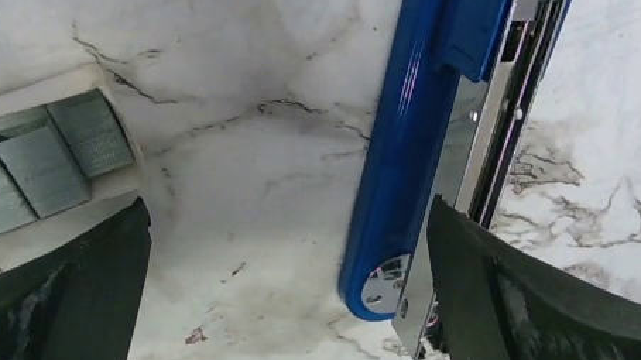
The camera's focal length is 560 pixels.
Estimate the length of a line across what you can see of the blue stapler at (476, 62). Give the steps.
Physical size ≈ 3.9 cm
Edge pixels: (396, 35), (537, 84)
Size in pixels = √((537 - 396)² + (84 - 35)²) = 149 px
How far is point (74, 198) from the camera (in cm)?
13.3
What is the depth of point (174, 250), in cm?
16.6
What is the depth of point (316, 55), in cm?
14.8
